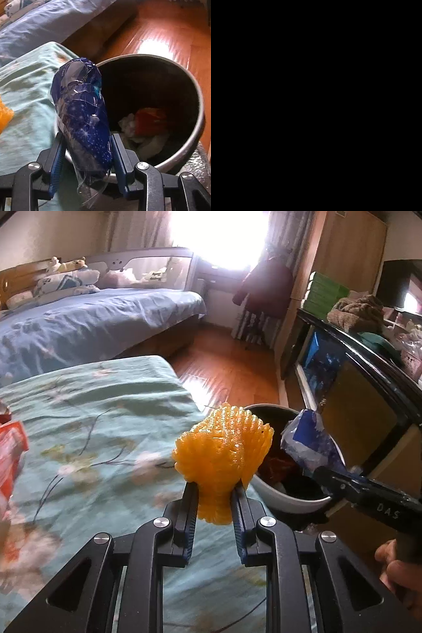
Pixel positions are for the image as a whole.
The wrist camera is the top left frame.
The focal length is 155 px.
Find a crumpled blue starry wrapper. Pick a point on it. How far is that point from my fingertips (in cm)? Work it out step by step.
Where the fingertips would meet: at (87, 140), depth ≈ 12.9 cm
Crumpled blue starry wrapper: at (83, 111), depth ≈ 10.8 cm
Ahead = object depth - fingertip depth = 10.8 - 12.9 = -2.1 cm
Right of the fingertips ≈ -0.3 cm
Down from the fingertips ≈ -2.7 cm
Total distance = √(ahead² + right² + down²) = √((-2.1)² + (-0.3)² + (-2.7)²) = 3.4 cm
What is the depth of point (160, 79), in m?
0.232
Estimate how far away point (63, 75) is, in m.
0.129
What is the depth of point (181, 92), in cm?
19.8
